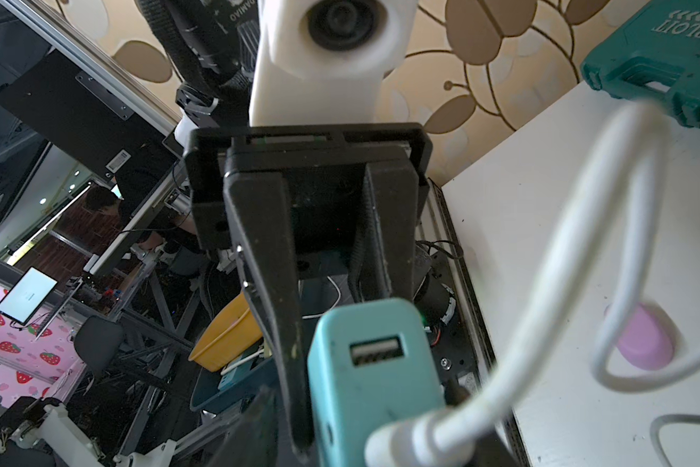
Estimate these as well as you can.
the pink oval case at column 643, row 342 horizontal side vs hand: right
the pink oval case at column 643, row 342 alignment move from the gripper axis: right 26 cm, then down 16 cm
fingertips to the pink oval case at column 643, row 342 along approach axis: 18 cm
